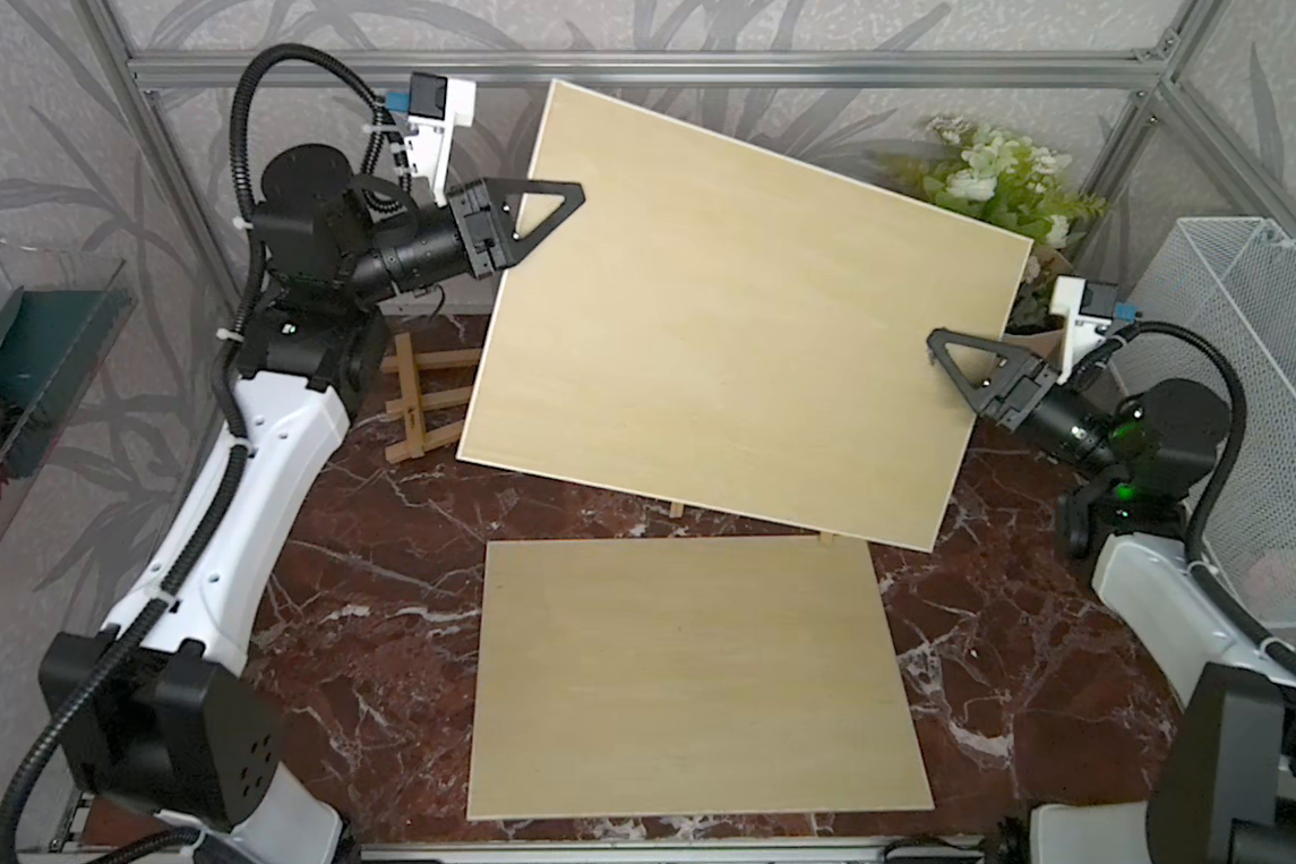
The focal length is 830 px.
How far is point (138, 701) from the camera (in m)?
0.477
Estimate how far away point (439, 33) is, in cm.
95.3
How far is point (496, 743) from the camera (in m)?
0.844
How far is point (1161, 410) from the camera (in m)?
0.612
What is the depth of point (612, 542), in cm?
98.9
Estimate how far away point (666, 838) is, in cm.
79.4
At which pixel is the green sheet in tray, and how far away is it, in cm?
(52, 356), 68.7 cm
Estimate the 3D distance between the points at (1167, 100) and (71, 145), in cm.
122.9
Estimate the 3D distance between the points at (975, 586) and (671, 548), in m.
0.349
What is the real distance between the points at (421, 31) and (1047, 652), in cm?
98.0
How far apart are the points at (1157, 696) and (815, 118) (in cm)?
74.8
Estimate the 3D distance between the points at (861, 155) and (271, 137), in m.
0.754
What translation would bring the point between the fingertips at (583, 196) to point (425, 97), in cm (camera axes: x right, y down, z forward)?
-11.0, -5.8, -5.0
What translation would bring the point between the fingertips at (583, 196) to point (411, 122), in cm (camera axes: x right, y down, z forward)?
-12.0, -4.1, -4.8
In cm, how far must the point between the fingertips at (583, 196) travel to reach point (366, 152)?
16.1
